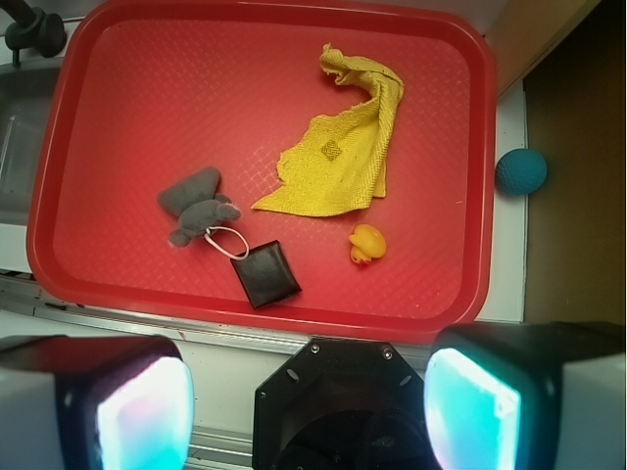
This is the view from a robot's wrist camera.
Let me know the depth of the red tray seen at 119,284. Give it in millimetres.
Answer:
287 mm
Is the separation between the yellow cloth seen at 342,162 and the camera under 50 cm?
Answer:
Yes
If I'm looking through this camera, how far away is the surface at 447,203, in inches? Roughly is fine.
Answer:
11 in
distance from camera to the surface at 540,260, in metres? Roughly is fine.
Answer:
0.27 m
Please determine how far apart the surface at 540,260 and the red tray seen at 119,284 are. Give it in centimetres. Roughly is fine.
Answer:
37 cm
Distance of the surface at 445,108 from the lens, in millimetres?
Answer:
292 mm
